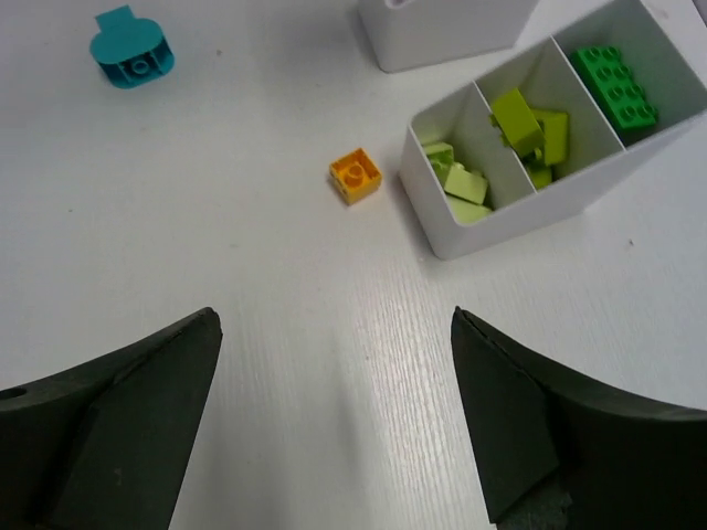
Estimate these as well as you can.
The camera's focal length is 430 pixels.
### Sliding a ruler held flat across the picture from its bottom edge upward, which of the orange lego near (357, 177) or the dark green lego near (620, 96) does the ruler reach first?
the orange lego

### In top-left-origin pixel coordinates, would checking whether the y of the dark green lego near (620, 96) is below the y of the orange lego near (357, 177) numerically return true?
yes

### Is the dark green lego near (620, 96) closest to the left or right edge of the photo?
right

### To move the dark green lego near (620, 96) toward the frame edge it is already nearest, should the wrist yaw right or left?
left

